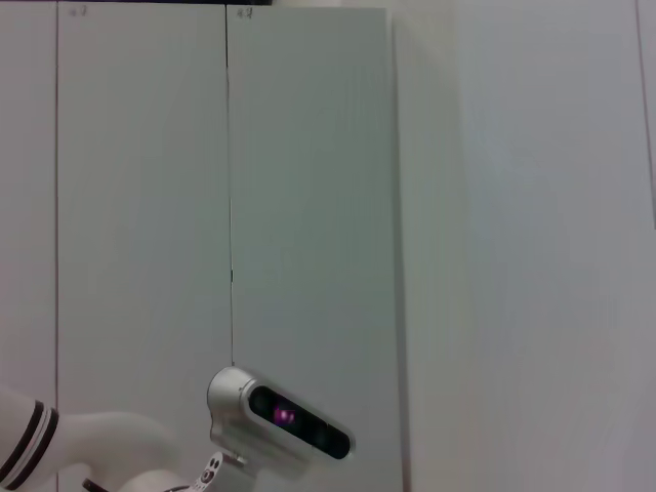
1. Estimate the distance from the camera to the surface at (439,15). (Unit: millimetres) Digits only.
877
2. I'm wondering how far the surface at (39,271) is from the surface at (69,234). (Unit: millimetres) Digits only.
98
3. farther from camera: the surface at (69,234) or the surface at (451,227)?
surface at (69,234)
